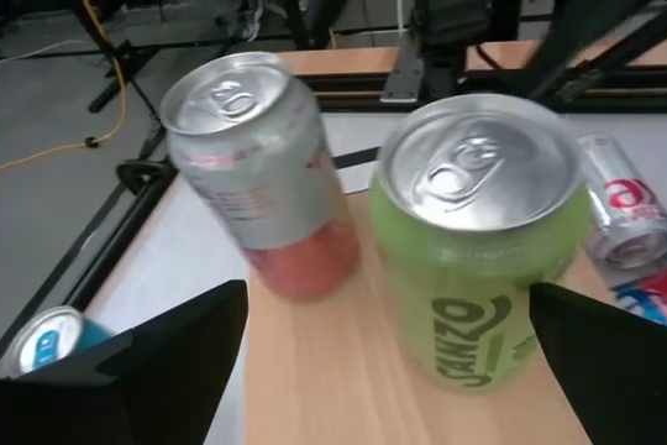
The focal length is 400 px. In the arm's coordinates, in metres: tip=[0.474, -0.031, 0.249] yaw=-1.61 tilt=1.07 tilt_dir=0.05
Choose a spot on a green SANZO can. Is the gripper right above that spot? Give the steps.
Green SANZO can: pixel (481, 214)
Going straight down, the gripper lands at: (411, 411)
Gap right in the image ≈ 0.026 m
Gap up in the image ≈ 0.011 m
Image right, in the arm's axes = (cos(yaw), sin(yaw)) = (cos(-1.61), sin(-1.61)) = (-0.039, -0.999)
Image up, in the arm's axes = (-sin(yaw), cos(yaw)) = (0.999, -0.039)
Move = gap right × image right + gap up × image up = 0.026 × (-0.039, -0.999) + 0.011 × (0.999, -0.039) = (0.010, -0.026) m
New position = tip + move = (0.474, -0.031) + (0.010, -0.026) = (0.484, -0.057) m
Length of the move = √(0.010² + (-0.026)²) = 0.028 m
Lined up (within 0.02 m)? 0.028 ≥ 0.02, so no
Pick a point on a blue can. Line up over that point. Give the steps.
Blue can: pixel (58, 334)
Going straight down, the gripper lands at: (411, 411)
Gap right in the image ≈ -0.237 m
Gap up in the image ≈ 0.067 m
Image right, in the arm's axes = (cos(yaw), sin(yaw)) = (cos(-1.61), sin(-1.61)) = (-0.039, -0.999)
Image up, in the arm's axes = (-sin(yaw), cos(yaw)) = (0.999, -0.039)
Move = gap right × image right + gap up × image up = -0.237 × (-0.039, -0.999) + 0.067 × (0.999, -0.039) = (0.076, 0.234) m
New position = tip + move = (0.474, -0.031) + (0.076, 0.234) = (0.550, 0.203) m
Length of the move = √(0.076² + 0.234²) = 0.246 m
Already lined up (within 0.02 m)? 0.246 ≥ 0.02, so no
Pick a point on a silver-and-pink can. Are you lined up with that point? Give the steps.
Silver-and-pink can: pixel (251, 156)
Going straight down, the gripper lands at: (411, 411)
Gap right in the image ≈ -0.047 m
Gap up in the image ≈ 0.061 m
Image right, in the arm's axes = (cos(yaw), sin(yaw)) = (cos(-1.61), sin(-1.61)) = (-0.039, -0.999)
Image up, in the arm's axes = (-sin(yaw), cos(yaw)) = (0.999, -0.039)
Move = gap right × image right + gap up × image up = -0.047 × (-0.039, -0.999) + 0.061 × (0.999, -0.039) = (0.063, 0.045) m
New position = tip + move = (0.474, -0.031) + (0.063, 0.045) = (0.537, 0.014) m
Length of the move = √(0.063² + 0.045²) = 0.077 m
Lined up (within 0.02 m)? 0.077 ≥ 0.02, so no
